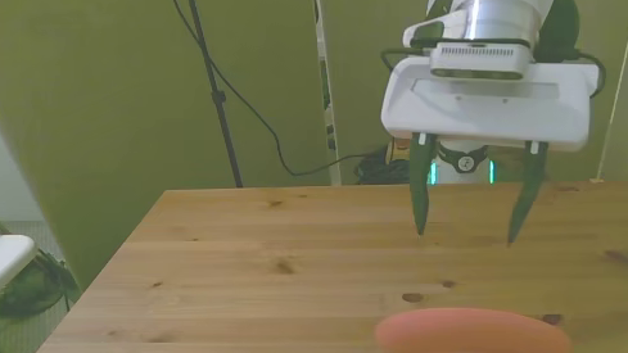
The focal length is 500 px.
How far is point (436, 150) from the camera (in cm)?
49.4
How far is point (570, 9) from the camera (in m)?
0.561
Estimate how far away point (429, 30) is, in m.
0.483
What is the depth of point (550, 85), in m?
0.459
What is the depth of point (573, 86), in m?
0.450
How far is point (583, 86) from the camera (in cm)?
44.7
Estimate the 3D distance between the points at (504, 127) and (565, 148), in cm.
6.2
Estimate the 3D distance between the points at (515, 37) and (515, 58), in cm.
2.0
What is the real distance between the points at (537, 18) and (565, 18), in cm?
11.2
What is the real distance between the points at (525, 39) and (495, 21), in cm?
3.3
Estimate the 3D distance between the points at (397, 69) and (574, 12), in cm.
22.9
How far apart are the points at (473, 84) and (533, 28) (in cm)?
7.3
